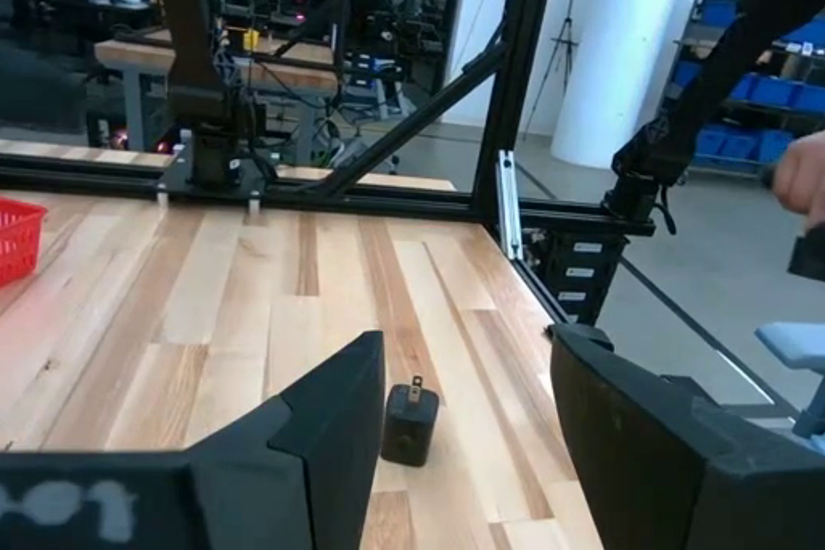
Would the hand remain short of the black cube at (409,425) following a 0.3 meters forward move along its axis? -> no
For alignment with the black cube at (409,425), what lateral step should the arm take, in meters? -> left 0.02 meters
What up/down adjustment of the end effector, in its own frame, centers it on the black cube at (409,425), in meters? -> down 0.15 meters
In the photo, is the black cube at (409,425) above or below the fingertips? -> below
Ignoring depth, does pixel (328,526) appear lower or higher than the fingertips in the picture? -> lower
